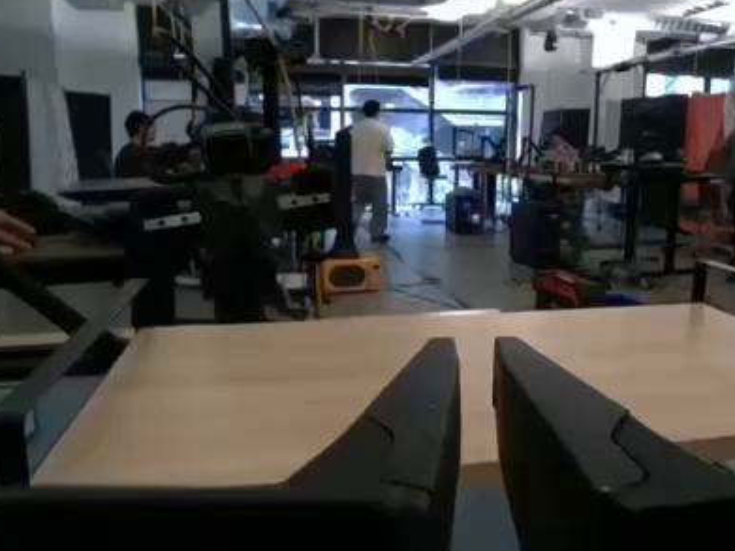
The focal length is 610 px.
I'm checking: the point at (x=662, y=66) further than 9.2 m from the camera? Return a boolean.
false

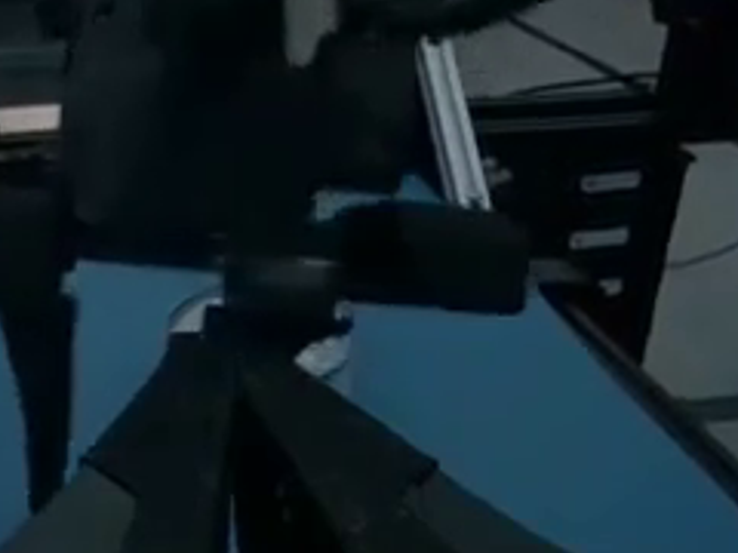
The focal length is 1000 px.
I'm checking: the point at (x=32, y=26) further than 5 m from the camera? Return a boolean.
false

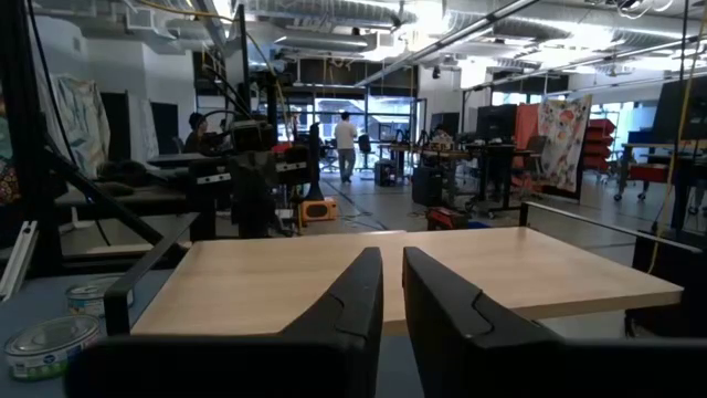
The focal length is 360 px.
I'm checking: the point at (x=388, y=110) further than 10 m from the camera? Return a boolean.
false

